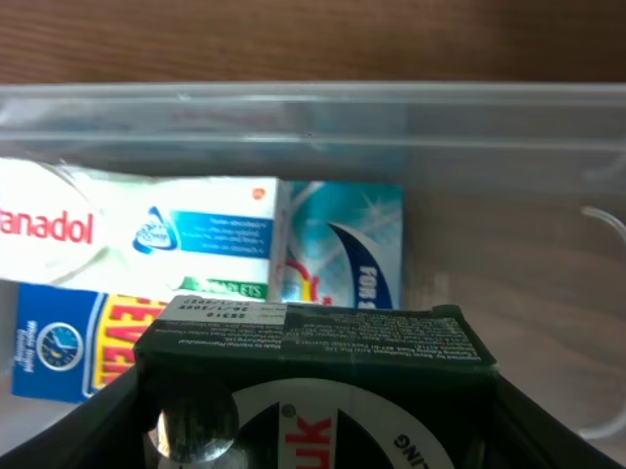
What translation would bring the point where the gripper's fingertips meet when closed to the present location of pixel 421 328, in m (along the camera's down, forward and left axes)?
(-0.015, -0.009, -0.022)

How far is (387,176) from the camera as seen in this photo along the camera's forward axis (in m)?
0.198

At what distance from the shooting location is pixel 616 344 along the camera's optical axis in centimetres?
18.6

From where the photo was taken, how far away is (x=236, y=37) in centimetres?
22.2

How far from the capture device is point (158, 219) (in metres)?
0.149

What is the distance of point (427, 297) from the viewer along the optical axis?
0.199m

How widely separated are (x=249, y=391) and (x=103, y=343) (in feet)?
0.354

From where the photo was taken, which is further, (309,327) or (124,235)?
(124,235)

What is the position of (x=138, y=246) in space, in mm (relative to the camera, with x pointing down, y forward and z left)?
(4, 150, 62)

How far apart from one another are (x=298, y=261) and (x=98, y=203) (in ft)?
0.254

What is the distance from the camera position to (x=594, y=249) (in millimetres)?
190

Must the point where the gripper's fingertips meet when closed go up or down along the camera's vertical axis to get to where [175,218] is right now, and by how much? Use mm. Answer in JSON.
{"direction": "up", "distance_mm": 40}

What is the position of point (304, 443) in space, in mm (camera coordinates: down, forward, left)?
(37, 74, 1)

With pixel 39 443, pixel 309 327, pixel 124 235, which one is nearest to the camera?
pixel 39 443

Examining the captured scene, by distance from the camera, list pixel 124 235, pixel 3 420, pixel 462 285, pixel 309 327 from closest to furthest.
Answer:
pixel 309 327, pixel 124 235, pixel 462 285, pixel 3 420

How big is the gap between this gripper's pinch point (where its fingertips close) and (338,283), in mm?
78

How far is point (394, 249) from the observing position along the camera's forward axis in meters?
0.169

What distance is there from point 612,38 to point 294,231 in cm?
17.5

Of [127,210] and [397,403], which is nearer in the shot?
[397,403]

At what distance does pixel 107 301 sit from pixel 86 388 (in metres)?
0.036

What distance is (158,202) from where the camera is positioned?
0.150m

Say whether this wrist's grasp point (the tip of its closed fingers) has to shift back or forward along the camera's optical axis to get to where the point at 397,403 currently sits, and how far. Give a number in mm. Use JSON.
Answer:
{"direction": "back", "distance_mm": 22}

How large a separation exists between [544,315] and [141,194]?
7.04 inches

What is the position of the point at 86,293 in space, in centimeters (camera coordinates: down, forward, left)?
(2.2, 15.6, 8.4)

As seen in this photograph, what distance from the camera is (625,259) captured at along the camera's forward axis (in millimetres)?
188

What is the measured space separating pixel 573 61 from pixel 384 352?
194 mm
